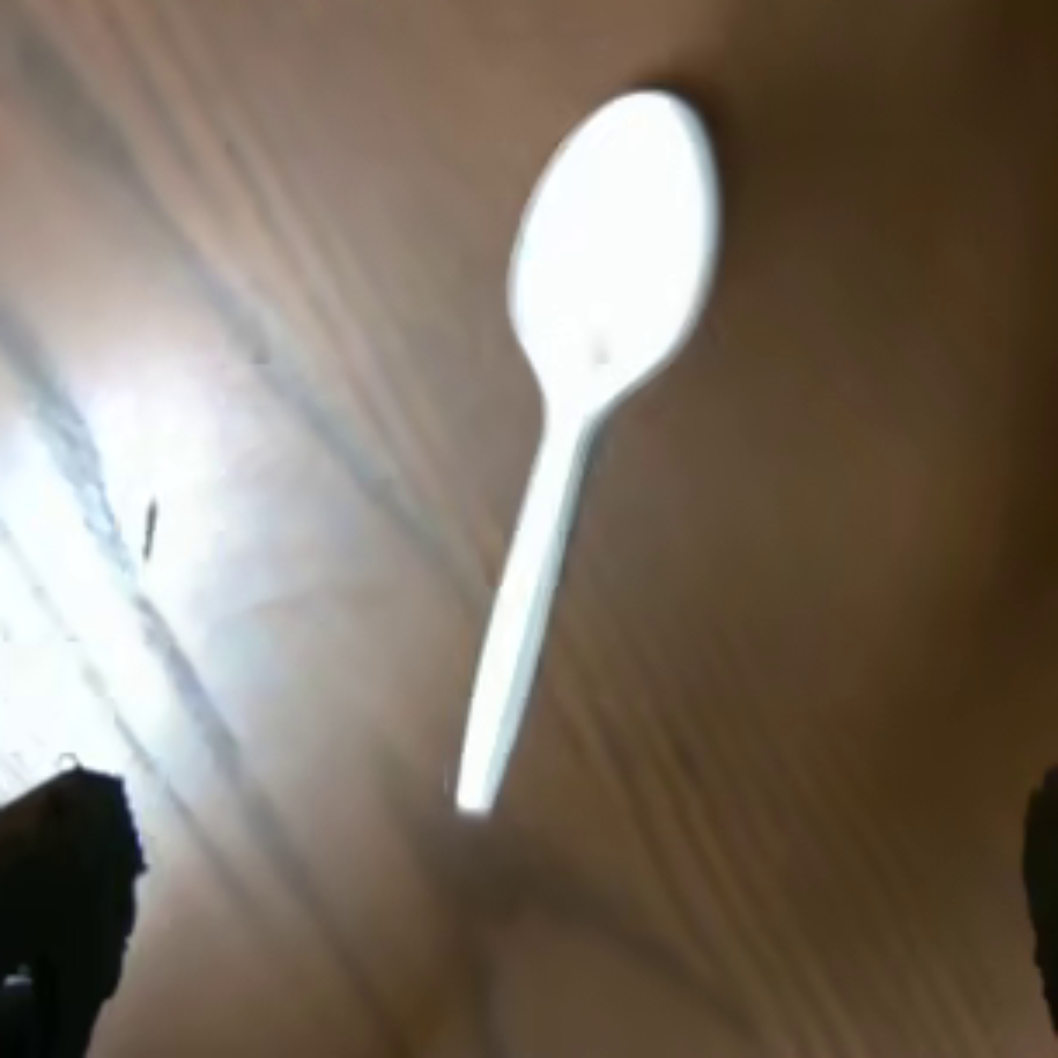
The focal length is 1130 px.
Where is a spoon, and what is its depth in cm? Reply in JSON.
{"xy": [615, 244], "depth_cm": 22.9}
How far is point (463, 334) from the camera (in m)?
0.242
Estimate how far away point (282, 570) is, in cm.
25.3
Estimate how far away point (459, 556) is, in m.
0.254
